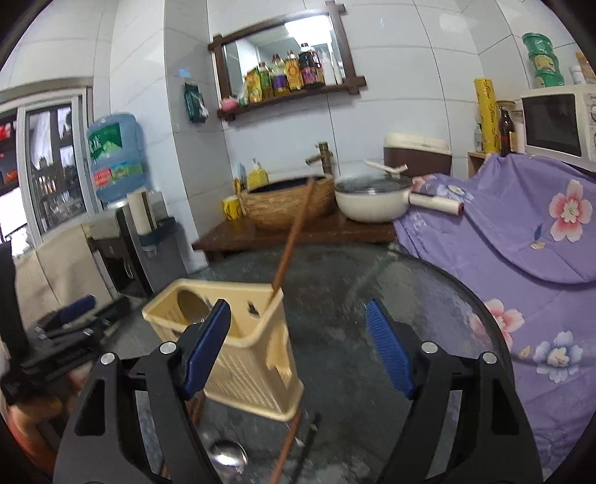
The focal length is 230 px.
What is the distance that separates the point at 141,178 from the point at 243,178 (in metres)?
0.545

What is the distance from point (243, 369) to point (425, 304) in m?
0.325

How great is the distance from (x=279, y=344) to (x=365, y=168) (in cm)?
102.6

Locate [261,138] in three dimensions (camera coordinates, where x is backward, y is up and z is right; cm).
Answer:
(-111.3, 53.7, -18.9)

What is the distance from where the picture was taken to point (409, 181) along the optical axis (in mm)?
691

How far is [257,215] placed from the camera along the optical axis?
32.79 inches

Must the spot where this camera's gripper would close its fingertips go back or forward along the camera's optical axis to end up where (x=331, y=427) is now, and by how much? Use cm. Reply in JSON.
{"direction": "forward", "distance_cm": 6.4}

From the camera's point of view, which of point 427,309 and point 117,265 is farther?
point 117,265

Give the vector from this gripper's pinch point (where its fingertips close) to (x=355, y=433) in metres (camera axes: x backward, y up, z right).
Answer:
(-0.049, -0.176, 0.063)

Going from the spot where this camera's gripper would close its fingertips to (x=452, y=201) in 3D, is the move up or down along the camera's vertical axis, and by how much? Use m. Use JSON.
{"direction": "up", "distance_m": 0.147}

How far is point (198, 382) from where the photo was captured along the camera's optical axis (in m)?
0.067

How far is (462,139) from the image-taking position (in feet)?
2.771

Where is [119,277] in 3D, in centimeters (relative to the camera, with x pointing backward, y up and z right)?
(-87.4, -18.2, -88.1)

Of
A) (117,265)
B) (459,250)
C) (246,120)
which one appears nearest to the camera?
(459,250)

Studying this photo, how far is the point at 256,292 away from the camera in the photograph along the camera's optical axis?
21.8 cm

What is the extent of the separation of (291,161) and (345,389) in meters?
1.073

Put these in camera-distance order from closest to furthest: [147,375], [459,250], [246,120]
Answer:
1. [147,375]
2. [459,250]
3. [246,120]

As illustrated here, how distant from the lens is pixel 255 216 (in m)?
0.844

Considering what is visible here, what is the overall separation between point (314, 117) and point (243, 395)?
1.124 m

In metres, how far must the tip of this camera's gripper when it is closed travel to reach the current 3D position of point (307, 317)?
0.280

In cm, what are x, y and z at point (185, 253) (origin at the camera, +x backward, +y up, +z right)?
(-102.4, -6.3, -54.5)

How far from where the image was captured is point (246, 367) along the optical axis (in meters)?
0.167

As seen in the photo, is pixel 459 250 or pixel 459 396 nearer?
pixel 459 396

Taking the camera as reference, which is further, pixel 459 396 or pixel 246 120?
pixel 246 120

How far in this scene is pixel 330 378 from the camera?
26.2 centimetres

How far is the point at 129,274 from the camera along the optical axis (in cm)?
82.6

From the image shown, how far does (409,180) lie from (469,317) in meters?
0.537
